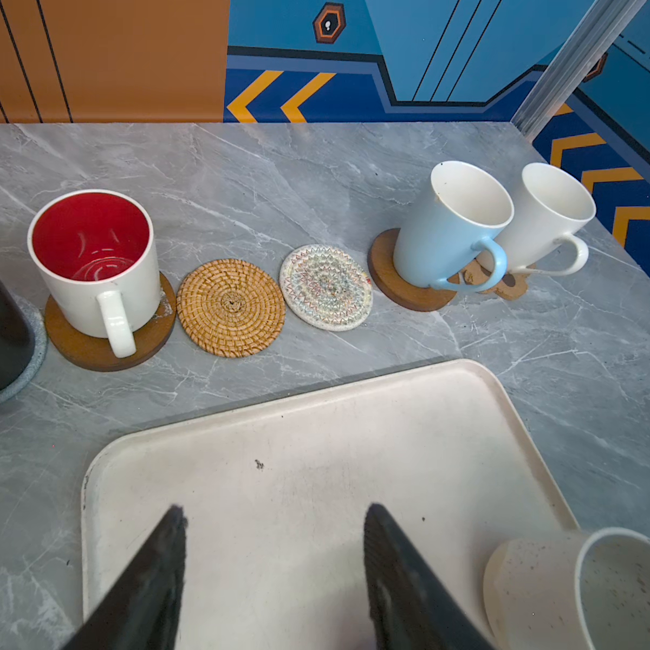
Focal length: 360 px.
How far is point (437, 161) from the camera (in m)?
0.565
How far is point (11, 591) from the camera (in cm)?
23.2
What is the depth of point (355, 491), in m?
0.299
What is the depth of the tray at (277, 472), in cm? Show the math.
True size ~ 39.0 cm
Opposite edges: (82, 527), (560, 494)
Apparent size = sqrt((560 - 82)**2 + (527 - 494)**2) = 479 px
Depth = focal length * true size / apparent size = 360 * 39.0 / 479 = 29.3 cm
